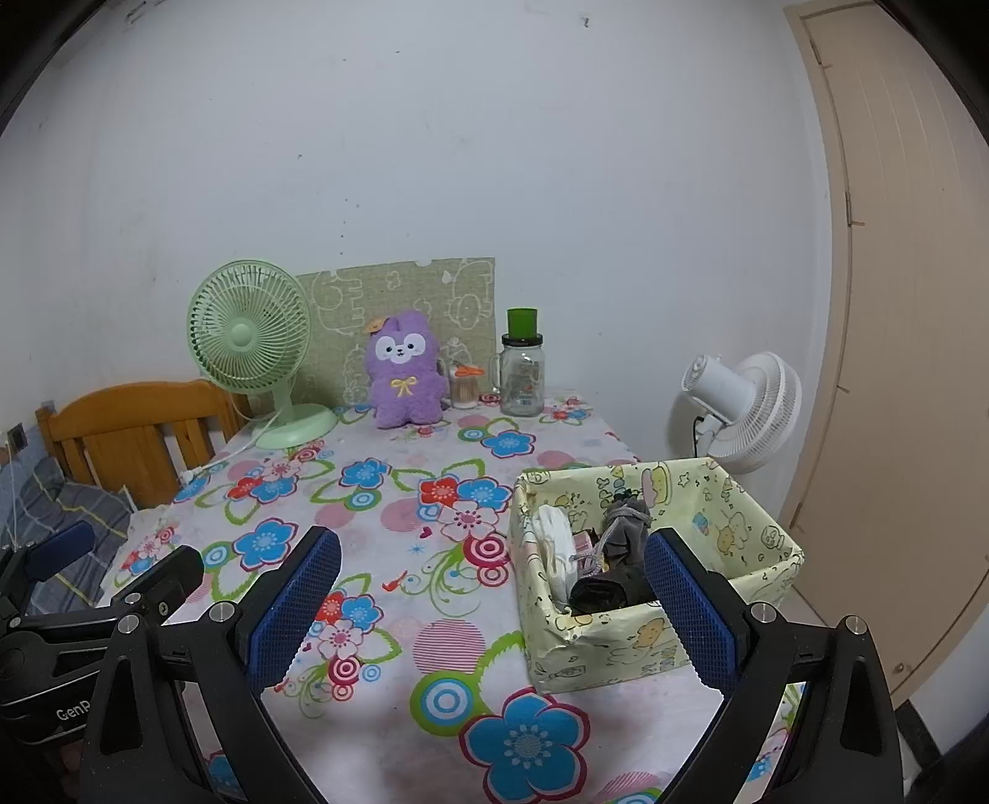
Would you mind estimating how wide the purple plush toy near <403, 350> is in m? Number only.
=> 0.125
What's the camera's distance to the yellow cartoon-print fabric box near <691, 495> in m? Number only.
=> 0.331
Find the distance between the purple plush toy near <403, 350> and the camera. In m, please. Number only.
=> 0.654
